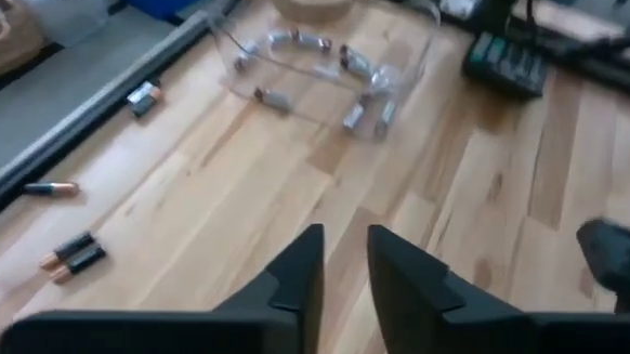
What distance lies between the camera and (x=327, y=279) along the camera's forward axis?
1.172ft

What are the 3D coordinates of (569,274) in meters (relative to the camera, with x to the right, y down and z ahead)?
(0.283, 0.108, 0.380)

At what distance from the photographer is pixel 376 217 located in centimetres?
39.8

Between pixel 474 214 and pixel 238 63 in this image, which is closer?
pixel 474 214

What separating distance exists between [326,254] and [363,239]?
4.5 centimetres

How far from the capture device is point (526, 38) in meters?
0.566

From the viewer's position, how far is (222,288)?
344mm

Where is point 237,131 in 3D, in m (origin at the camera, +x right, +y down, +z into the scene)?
(-0.097, -0.057, 0.445)

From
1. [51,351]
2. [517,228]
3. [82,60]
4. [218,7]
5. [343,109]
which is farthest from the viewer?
[82,60]

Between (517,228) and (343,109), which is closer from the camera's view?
(517,228)

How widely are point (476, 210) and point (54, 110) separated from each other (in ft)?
5.582

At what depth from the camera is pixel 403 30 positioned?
582mm

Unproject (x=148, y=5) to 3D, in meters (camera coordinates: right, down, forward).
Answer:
(-0.866, -0.892, 1.834)

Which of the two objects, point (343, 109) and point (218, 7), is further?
point (218, 7)

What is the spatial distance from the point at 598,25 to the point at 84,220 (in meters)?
0.860

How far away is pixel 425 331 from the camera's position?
6.3cm

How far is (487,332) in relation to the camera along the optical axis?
0.045m

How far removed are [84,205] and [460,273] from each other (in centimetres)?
41.0

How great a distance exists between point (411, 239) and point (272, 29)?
1.266ft

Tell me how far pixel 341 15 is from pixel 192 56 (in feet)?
0.821

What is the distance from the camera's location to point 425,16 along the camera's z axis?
60.7cm

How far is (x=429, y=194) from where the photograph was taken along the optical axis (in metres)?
0.419

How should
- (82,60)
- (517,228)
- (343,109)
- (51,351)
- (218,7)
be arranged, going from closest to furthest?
(51,351)
(517,228)
(343,109)
(218,7)
(82,60)
